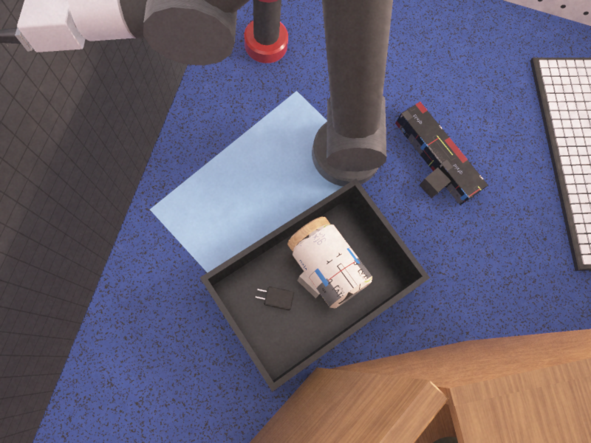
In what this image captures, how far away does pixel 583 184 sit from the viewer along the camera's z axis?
0.898 m

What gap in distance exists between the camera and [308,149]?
89.0 centimetres

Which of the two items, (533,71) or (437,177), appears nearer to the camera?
(437,177)

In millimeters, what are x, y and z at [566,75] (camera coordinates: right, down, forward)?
(540, -291, 960)

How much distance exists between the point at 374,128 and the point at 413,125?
17.0 centimetres

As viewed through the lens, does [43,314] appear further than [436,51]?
Yes

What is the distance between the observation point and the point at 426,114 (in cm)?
88.3

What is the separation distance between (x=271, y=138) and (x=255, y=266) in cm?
24.3

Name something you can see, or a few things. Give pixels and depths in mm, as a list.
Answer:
- box [440,152]: 864 mm
- charger [278,297]: 790 mm
- cube [434,182]: 854 mm
- jar [329,262]: 711 mm

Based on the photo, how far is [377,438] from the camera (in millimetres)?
265

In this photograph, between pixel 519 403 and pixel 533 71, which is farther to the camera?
pixel 533 71

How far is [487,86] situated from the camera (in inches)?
37.69

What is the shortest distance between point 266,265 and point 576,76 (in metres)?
0.727

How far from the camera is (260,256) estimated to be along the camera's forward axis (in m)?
0.825

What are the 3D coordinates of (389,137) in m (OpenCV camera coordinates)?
(0.178, -0.158, 0.910)

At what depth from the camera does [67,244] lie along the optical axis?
3.790ft

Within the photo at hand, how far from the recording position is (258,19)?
0.843 meters

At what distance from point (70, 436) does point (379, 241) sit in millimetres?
579
